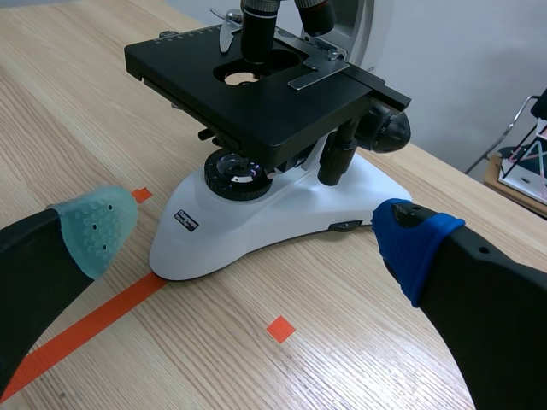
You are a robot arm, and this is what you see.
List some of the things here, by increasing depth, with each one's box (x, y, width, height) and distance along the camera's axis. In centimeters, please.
white and black microscope: [125, 0, 285, 280]; 19.9 cm
orange tape strip: [0, 272, 167, 131]; 24.8 cm
orange tape square: [267, 316, 29, 27]; 30.1 cm
orange tape strip: [132, 187, 20, 16]; 37.5 cm

